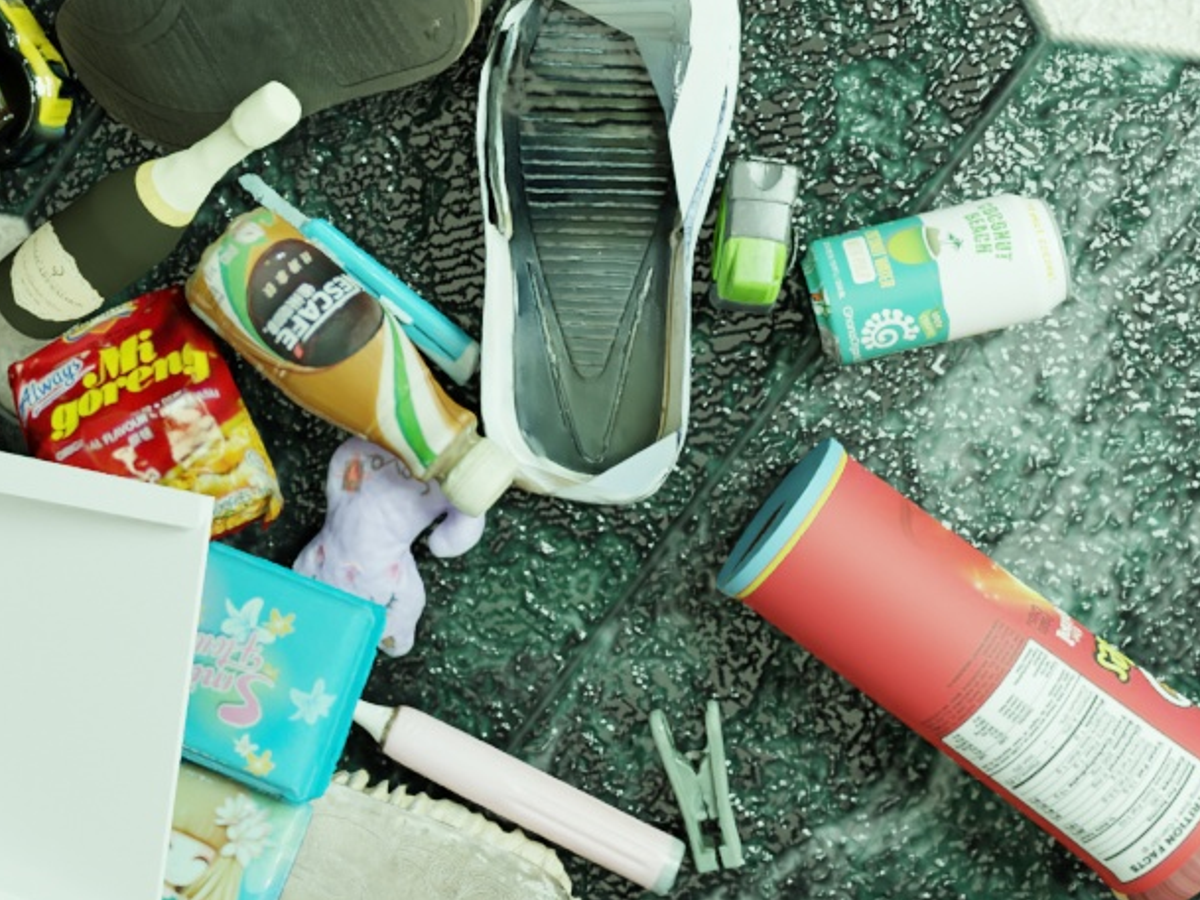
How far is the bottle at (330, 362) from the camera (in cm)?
80.3
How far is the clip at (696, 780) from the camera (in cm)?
81.4
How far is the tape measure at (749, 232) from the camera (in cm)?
77.4
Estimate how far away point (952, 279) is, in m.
0.736
